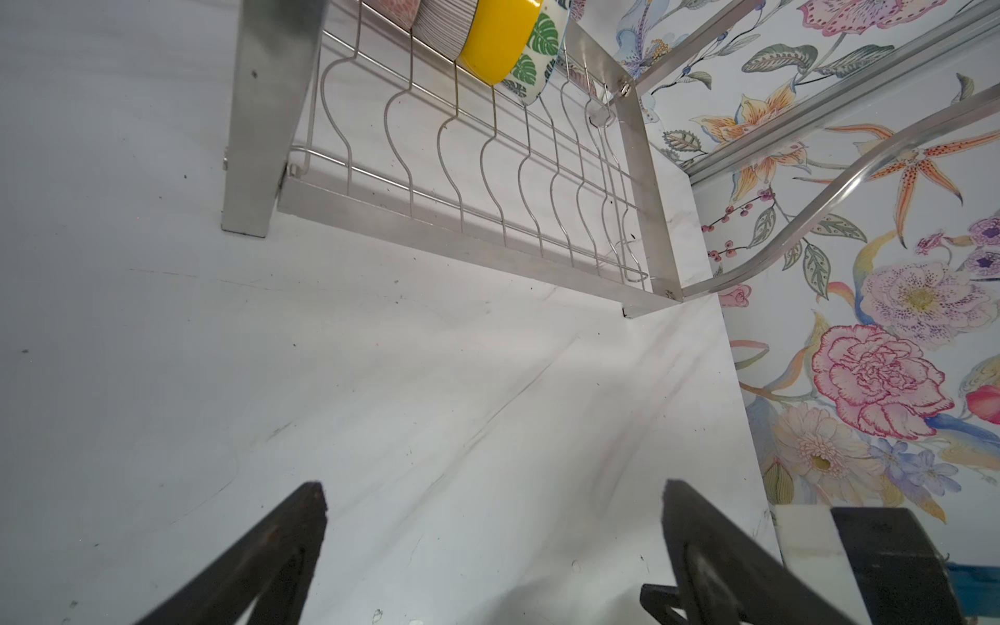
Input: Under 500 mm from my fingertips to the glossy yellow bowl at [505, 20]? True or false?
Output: true
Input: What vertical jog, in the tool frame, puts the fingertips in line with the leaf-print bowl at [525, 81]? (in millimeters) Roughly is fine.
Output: 111 mm up
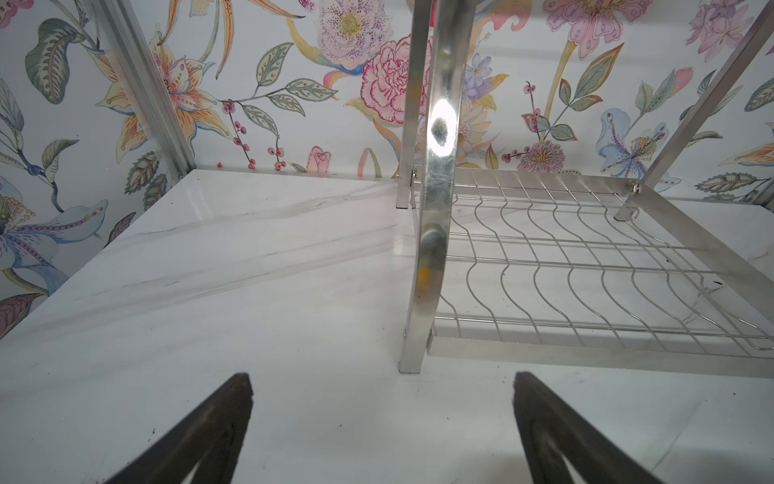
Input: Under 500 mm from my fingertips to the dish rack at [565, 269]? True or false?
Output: true
